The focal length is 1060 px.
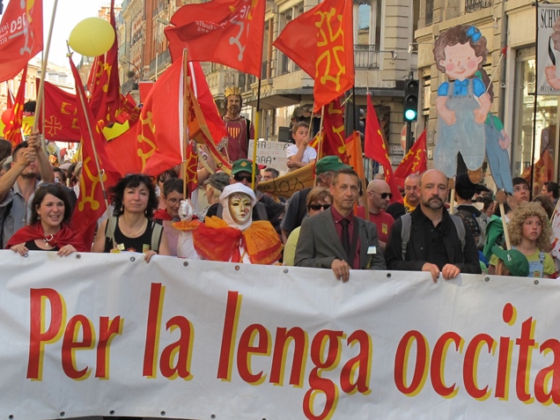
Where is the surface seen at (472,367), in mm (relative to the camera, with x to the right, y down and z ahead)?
(1126, 922, 6169)

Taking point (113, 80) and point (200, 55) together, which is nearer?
point (200, 55)

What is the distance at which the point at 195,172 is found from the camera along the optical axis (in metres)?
10.8

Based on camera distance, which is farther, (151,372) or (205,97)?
(205,97)

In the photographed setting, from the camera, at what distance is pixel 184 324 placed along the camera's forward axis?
6222 millimetres

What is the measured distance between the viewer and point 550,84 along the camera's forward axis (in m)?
9.22

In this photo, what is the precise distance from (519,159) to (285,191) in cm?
1194

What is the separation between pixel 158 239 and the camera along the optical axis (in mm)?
6686

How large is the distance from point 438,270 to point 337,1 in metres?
3.83

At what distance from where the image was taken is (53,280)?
618 cm

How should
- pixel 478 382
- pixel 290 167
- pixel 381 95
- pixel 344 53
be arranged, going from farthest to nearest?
pixel 381 95
pixel 290 167
pixel 344 53
pixel 478 382

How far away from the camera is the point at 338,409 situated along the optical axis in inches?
242

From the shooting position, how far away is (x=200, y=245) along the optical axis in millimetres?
6959

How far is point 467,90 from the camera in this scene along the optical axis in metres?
7.90

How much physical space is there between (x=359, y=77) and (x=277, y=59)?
6530mm

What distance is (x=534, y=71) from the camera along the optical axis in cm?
2046

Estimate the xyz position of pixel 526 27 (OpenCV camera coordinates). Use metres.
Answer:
(4.75, -3.51, 20.26)

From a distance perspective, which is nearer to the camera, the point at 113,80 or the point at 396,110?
the point at 113,80

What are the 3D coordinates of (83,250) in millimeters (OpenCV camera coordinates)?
(-1238, 255, 6675)

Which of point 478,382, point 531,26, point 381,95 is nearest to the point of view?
point 478,382

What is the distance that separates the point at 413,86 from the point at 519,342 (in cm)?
1161

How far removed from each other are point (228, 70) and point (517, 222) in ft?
123

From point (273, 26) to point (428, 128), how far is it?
1420 cm
